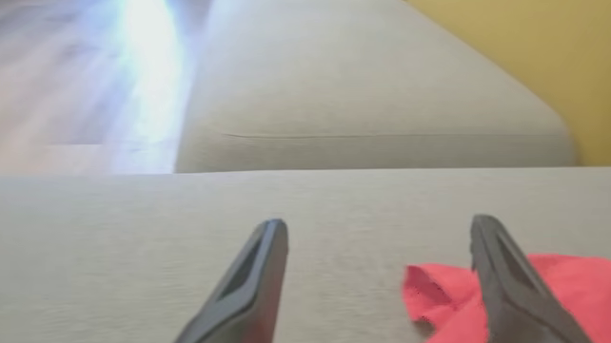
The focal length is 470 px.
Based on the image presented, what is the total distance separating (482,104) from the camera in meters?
0.649

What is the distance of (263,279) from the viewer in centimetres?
8.8

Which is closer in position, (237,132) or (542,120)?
(237,132)

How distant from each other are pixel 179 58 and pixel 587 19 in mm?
1579

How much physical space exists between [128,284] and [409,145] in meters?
0.402

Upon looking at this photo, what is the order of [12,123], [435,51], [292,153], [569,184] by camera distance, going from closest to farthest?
[569,184] → [292,153] → [435,51] → [12,123]

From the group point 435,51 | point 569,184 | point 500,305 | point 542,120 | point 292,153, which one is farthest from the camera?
point 435,51

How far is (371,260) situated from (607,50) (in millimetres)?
561

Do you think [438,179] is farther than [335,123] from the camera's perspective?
No

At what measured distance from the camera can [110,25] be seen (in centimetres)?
227.4

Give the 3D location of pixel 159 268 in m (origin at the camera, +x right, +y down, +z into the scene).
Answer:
(-0.089, 0.061, 0.302)

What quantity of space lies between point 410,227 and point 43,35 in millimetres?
2175

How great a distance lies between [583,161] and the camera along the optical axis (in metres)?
0.676

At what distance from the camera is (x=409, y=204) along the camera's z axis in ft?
1.216

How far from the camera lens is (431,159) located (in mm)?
594

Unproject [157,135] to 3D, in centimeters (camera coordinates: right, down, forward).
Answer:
(-39.3, -9.6, 133.0)

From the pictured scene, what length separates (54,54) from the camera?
1862 millimetres

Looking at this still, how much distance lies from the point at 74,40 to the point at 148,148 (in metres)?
1.060

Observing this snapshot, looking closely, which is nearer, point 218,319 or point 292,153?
point 218,319

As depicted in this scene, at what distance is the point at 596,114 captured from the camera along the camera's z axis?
649 mm

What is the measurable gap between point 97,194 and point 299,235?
0.545ft

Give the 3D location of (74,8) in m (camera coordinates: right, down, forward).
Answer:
(-1.151, -0.825, 2.541)

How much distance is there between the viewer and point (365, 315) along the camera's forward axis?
261 millimetres
